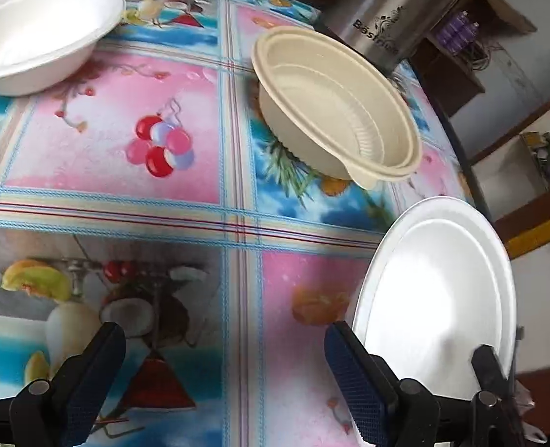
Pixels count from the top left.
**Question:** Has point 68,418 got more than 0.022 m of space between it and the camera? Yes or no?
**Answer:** Yes.

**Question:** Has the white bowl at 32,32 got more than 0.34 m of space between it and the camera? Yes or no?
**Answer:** No.

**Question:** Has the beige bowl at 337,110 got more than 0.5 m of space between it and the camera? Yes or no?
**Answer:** No.

